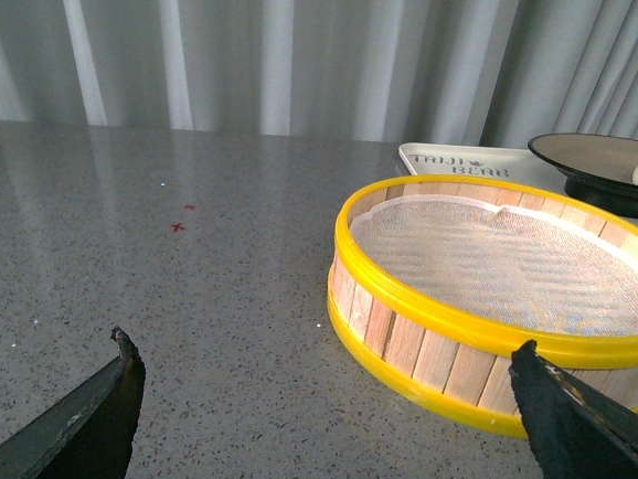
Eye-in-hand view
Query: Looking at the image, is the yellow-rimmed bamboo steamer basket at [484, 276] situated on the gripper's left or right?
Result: right
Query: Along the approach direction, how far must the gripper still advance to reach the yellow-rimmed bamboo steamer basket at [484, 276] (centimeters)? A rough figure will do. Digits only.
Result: 20
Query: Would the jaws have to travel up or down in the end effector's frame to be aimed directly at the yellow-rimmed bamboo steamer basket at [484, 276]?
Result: down
